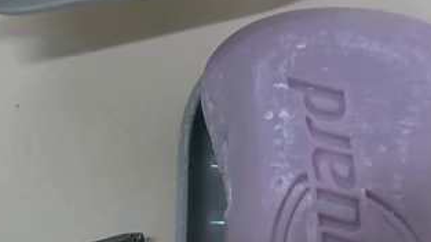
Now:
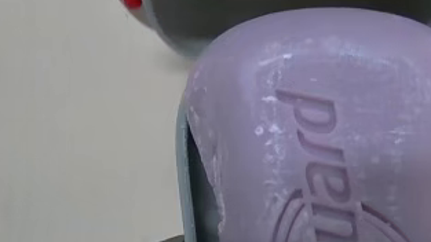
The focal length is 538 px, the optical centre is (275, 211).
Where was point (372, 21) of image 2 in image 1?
moved
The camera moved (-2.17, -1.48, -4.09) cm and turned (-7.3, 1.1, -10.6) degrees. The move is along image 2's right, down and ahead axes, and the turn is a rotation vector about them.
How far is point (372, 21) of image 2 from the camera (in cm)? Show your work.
In image 1: it moved, so can't triangulate
Depth by eye ≈ 8.4 cm
